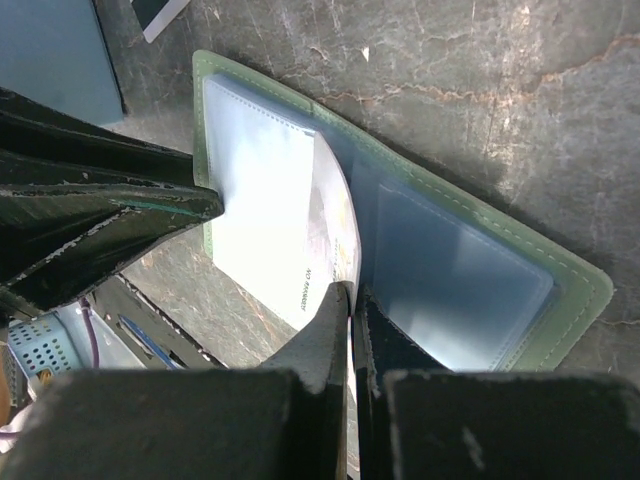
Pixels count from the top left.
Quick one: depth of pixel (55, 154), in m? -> 0.166 metres
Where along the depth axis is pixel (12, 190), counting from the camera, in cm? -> 13.9 centimetres
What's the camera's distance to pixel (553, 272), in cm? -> 10.2 centimetres
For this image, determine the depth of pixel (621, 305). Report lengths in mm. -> 95 millimetres
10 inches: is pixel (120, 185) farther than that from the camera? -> no
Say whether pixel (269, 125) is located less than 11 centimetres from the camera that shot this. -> no
